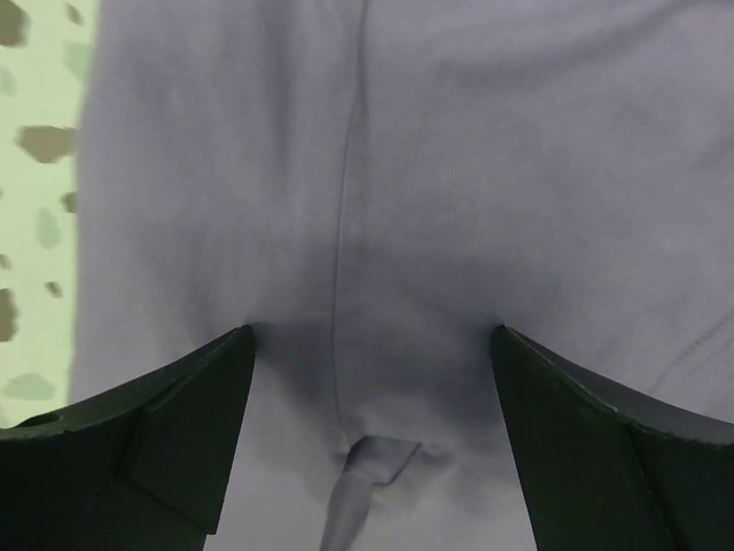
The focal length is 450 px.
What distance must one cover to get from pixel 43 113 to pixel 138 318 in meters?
0.07

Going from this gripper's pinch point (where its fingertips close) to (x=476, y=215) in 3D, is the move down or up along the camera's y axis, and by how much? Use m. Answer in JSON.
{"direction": "up", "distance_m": 0.039}

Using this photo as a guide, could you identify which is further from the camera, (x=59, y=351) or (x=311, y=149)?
(x=59, y=351)

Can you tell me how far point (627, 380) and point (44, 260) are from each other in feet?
0.68

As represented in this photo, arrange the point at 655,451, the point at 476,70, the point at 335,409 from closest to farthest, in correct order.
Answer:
the point at 655,451 < the point at 476,70 < the point at 335,409

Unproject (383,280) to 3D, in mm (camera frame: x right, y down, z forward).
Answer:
(2, -1, 150)

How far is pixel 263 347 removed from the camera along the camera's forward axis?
0.16 metres

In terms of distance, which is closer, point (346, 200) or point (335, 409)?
point (346, 200)

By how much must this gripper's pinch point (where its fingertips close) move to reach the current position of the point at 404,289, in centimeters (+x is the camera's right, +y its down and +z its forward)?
(1.1, -1.6, 0.2)

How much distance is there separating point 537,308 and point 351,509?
0.11m

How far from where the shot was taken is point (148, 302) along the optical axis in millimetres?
158

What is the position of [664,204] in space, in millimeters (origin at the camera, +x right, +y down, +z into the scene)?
(90, -24, 139)

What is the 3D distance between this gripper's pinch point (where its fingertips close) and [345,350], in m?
0.01

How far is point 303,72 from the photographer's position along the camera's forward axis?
5.23 inches

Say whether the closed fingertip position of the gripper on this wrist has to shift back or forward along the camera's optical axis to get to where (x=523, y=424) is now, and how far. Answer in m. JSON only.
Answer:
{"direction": "back", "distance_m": 0.031}

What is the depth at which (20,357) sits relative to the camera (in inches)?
6.58

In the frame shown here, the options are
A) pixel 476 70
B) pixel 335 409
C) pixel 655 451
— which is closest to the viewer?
pixel 655 451

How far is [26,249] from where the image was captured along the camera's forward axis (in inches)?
6.07

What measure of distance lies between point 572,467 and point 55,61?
0.583 ft

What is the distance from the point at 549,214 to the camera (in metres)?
0.14

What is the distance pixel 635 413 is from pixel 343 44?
0.390 feet

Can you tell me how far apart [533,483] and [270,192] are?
112 mm

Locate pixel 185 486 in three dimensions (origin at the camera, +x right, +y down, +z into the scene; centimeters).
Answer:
(-4.1, 4.3, 9.5)

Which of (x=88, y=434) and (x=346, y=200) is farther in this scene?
(x=346, y=200)

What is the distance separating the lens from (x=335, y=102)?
13.5cm

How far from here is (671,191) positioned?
137 millimetres

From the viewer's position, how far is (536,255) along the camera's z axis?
146mm
